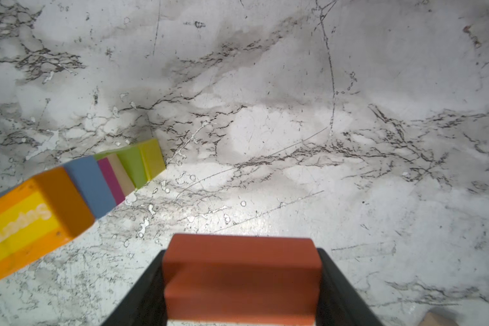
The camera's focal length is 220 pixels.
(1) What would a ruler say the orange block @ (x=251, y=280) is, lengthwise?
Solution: It measures roughly 0.06 metres.
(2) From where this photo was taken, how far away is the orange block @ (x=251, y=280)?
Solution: Maybe 0.08 metres.
